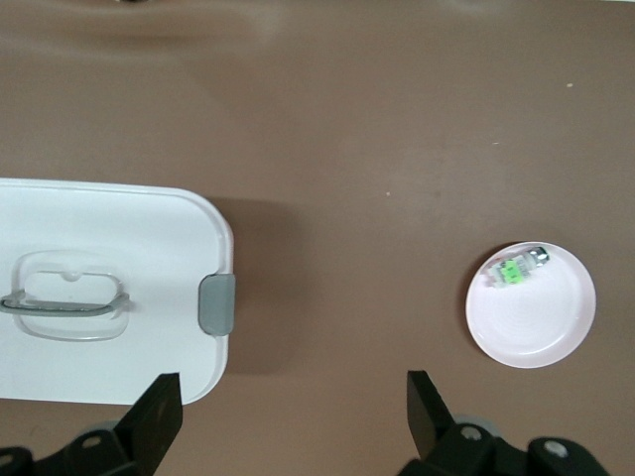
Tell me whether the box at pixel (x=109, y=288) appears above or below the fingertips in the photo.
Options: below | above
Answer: above
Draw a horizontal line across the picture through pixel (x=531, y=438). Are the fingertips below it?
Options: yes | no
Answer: no
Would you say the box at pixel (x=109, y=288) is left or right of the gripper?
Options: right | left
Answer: left
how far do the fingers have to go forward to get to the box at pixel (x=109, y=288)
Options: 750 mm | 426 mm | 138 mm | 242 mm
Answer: 242 mm
